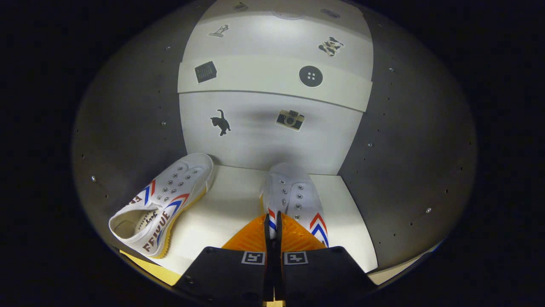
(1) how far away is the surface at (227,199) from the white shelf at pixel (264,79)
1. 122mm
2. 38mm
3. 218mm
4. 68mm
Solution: 3
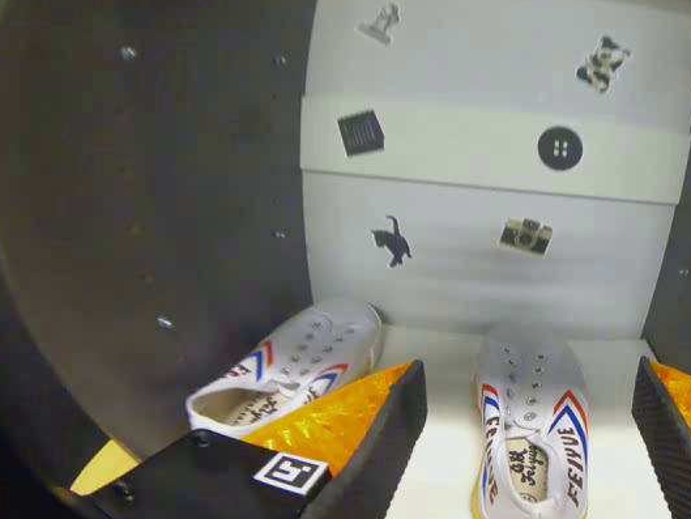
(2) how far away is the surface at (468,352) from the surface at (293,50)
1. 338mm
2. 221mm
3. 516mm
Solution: 1
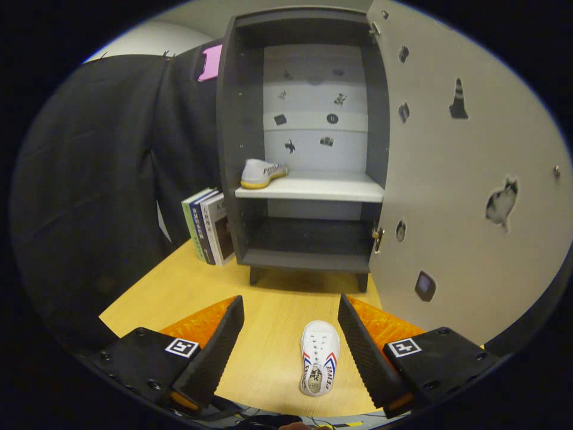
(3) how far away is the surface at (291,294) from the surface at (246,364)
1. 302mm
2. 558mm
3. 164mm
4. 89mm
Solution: 3
